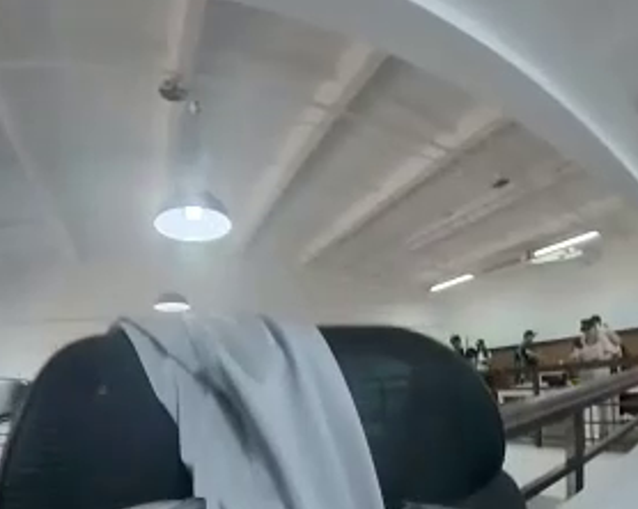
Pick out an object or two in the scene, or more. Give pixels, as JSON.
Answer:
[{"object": "garment", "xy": [281, 480]}]

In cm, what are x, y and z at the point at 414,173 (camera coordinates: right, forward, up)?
(120.6, 442.7, 106.0)

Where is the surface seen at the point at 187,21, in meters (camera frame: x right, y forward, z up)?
(-0.856, 2.130, 1.602)

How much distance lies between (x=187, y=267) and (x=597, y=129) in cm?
579.4

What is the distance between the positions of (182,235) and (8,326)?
14.739 feet

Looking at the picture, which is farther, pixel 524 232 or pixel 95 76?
pixel 524 232

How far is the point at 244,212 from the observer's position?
529.8 centimetres

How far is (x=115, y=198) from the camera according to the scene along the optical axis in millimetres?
4237

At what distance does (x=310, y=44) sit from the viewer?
2826 millimetres

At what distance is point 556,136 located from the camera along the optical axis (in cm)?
153.2

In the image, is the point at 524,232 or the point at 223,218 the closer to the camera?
the point at 223,218

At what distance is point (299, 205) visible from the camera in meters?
5.377

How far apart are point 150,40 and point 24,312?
4.596m

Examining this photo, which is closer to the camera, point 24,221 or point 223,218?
point 223,218

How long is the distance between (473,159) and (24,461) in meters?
4.795

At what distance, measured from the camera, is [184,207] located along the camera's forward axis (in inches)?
79.56

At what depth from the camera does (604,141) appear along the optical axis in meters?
1.552

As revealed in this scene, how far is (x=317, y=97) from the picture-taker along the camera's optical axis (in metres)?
3.407
